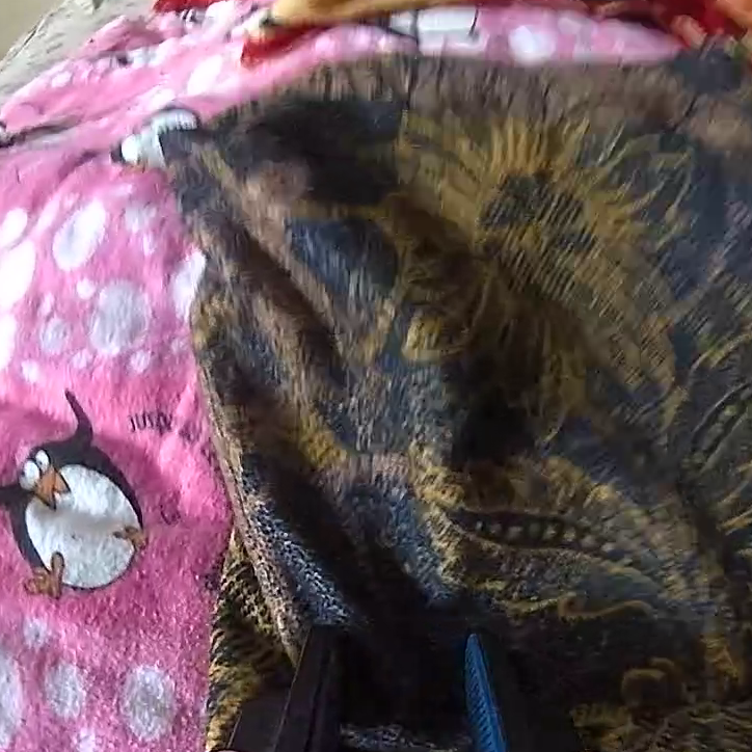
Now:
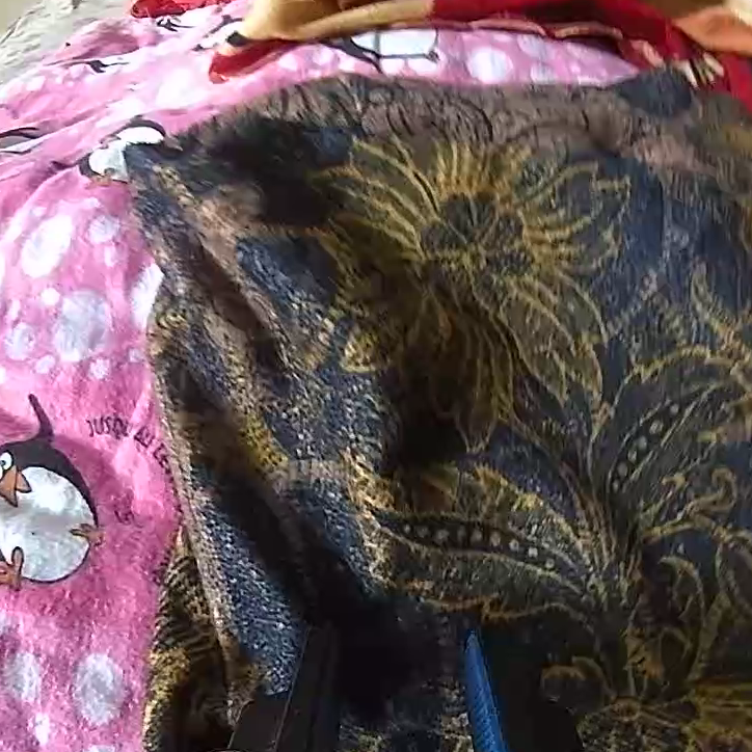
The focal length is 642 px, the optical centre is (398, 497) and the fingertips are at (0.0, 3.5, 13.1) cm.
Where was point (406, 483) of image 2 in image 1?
[476, 477]
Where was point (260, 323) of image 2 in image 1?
[312, 310]
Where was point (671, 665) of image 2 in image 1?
[751, 663]
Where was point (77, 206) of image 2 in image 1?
[110, 193]
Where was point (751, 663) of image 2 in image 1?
out of view
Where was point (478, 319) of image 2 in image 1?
[542, 302]
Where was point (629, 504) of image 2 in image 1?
[706, 495]
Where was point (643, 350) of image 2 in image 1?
[713, 331]
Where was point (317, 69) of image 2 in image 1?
[355, 49]
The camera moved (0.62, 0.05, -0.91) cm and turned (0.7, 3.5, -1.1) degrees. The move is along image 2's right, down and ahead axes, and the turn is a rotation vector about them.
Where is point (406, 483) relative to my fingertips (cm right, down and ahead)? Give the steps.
In image 1: (476, 477)
Lens distortion: small
Corrected for the turn = (476, 477) rotated by (-0.7, -3.5, 1.1) degrees = (437, 486)
Shift in x = 437 - 406 = 31 px
Pixels from centre = 437 - 398 = 39 px
Depth = (focal length · move right - pixels from centre · move ahead) / shift = (642 · 0.62 - 39 · (-0.91)) / 31 = (398.04 - (-35.49)) / 31 = 433.53 / 31 = 14.0 cm
Right of the camera = (x - centre x) · depth / focal length = (406 - 398) · 14.0 / 642 = 0.2 cm
Down from the camera = (y - centre y) · depth / focal length = (483 - 497) · 14.0 / 642 = -0.3 cm
From the fingertips = (right, down, depth) - fingertips = (0.2, -0.3, 14.0) - (0.0, 3.5, 13.1) = (0.2, -3.8, 0.9) cm
Between the fingers? no
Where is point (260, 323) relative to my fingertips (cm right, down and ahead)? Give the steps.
In image 1: (312, 310)
Lens distortion: too large to triangulate
Depth ≈ 14.1 cm
Right of the camera ≈ -3.2 cm
Down from the camera ≈ -4.0 cm
From the fingertips = (right, down, depth) - fingertips = (-3.2, -4.0, 14.1) - (0.0, 3.5, 13.1) = (-3.2, -7.5, 1.0) cm
Between the fingers? no
